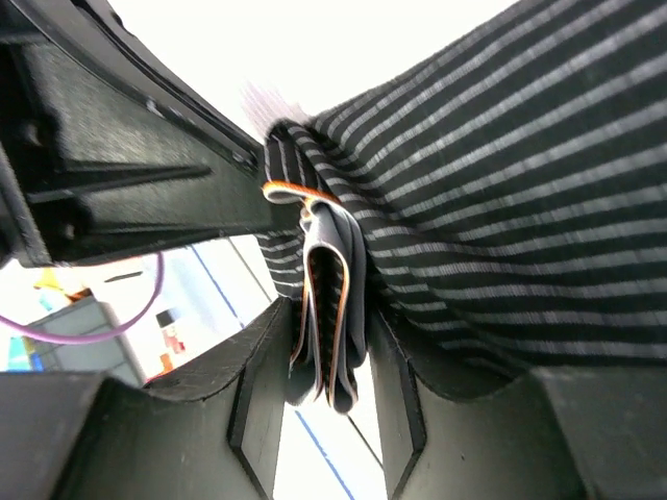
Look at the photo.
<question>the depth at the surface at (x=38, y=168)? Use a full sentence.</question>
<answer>Measured from the camera, the surface at (x=38, y=168) is 11.5 cm away.</answer>
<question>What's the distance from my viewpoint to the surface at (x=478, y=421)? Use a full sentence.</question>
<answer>Relative to the camera, the surface at (x=478, y=421) sits at a depth of 4.4 cm.</answer>
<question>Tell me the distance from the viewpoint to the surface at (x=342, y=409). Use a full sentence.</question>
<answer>Along the camera's viewing axis, the surface at (x=342, y=409) is 13.2 cm out.</answer>
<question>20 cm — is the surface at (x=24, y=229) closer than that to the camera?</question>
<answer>Yes</answer>
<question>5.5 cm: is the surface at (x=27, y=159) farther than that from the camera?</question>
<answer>Yes</answer>
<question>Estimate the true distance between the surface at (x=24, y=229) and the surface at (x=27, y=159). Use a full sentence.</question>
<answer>The straight-line distance between the surface at (x=24, y=229) and the surface at (x=27, y=159) is 2.0 cm.</answer>
